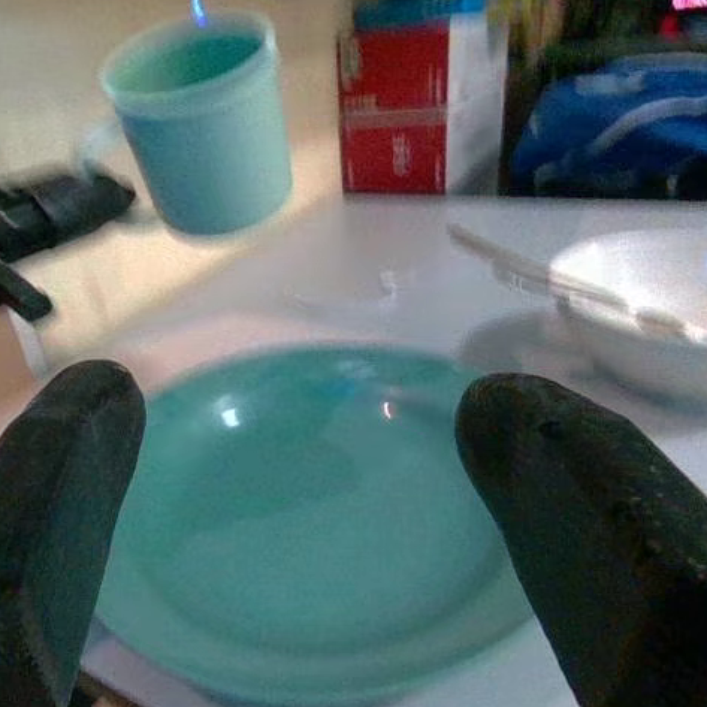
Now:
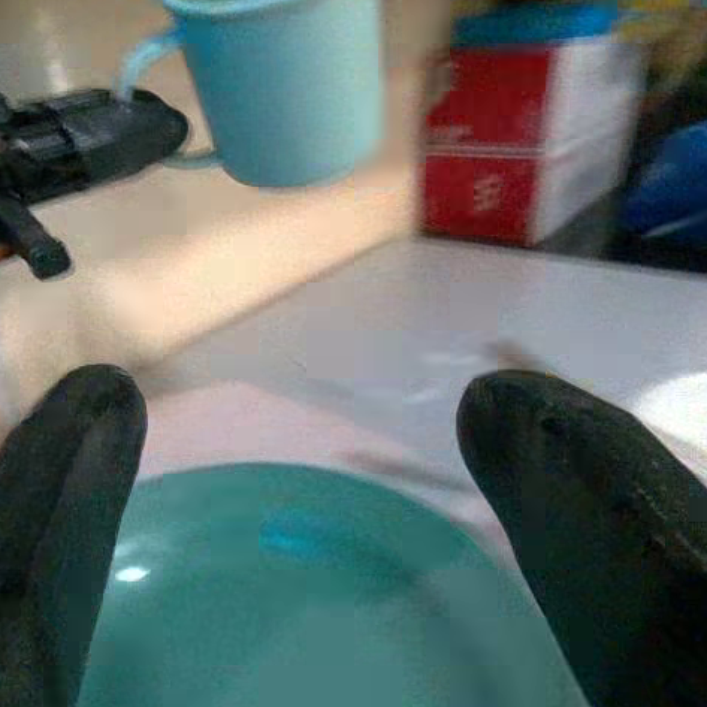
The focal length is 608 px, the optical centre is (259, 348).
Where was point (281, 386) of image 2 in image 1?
[273, 316]
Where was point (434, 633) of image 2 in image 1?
hidden
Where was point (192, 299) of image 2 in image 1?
[174, 260]
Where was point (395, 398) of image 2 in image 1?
[371, 310]
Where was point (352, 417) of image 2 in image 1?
[341, 327]
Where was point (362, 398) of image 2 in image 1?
[344, 314]
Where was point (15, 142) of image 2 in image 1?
moved
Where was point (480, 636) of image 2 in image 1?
hidden
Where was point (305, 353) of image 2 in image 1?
[284, 292]
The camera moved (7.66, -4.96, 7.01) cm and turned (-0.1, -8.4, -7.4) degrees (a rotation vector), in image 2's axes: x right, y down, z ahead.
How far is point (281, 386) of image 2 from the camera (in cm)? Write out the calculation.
Same point in image 1: (273, 316)
Lens distortion: small
Without the rotation = (273, 316) rotated by (0.1, 8.4, 7.4) degrees = (367, 322)
Disparity in x = 367 - 281 = 86 px
Pixels from centre = 367 - 259 = 108 px
Depth = (focal length · move right - pixels from centre · move ahead) / disparity = (608 · 7.66 - 108 · 7.01) / 86 = (4657.28 - 757.08) / 86 = 3900.2 / 86 = 45.4 cm
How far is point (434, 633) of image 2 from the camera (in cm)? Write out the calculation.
Same point in image 1: hidden, so can't triangulate
Depth ≈ 21.5 cm
